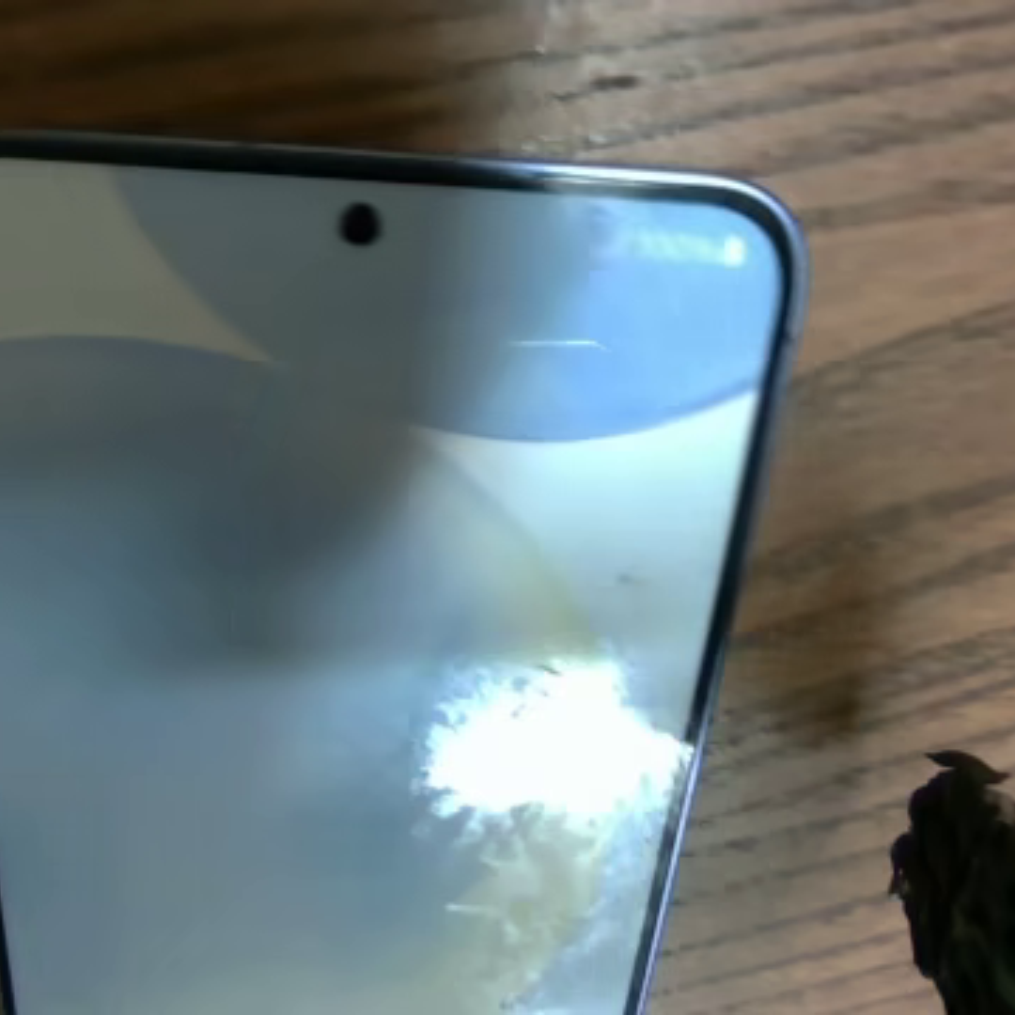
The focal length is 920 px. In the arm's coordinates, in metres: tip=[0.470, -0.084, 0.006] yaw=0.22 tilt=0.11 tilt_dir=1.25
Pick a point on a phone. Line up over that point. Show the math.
Phone: at (348, 396)
Where the gripper would land: (399, 804)
Error right in the picture ≈ -0.005 m
Error up in the picture ≈ 0.045 m
Picture right, in the arm's axes = (cos(yaw), sin(yaw)) = (cos(0.22), sin(0.22)) = (0.976, 0.218)
Picture up, in the arm's axes = (-sin(yaw), cos(yaw)) = (-0.218, 0.976)
Move = error right * picture right + error up * picture up = -0.005 * (0.976, 0.218) + 0.045 * (-0.218, 0.976) = (-0.015, 0.043) m
New position = tip + move = (0.470, -0.084) + (-0.015, 0.043) = (0.455, -0.041) m
Distance to move = sqrt((-0.015)^2 + 0.043^2) = 0.046 m
Lined up before moving (within 0.02 m)? 0.046 >= 0.02, so no
